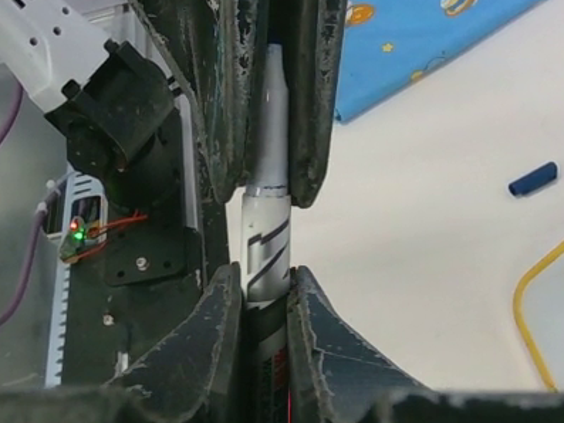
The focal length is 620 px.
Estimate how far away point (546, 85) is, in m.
0.560
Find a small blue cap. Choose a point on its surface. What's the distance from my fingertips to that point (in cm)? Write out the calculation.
Where the fingertips would meet: at (267, 277), depth ≈ 15.0 cm
Small blue cap: at (530, 179), depth ≈ 49.6 cm
Forward = object depth - fingertip depth = 49.6 - 15.0 = 34.6 cm
Right of the fingertips ≈ 21.0 cm
Down from the fingertips ≈ -4.0 cm
Straight-line distance = sqrt(forward^2 + right^2 + down^2) = sqrt(34.6^2 + 21.0^2 + (-4.0)^2) = 40.7 cm
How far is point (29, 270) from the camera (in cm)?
54.8
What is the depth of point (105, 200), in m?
0.573
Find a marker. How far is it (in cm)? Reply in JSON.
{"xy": [264, 242], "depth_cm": 11.9}
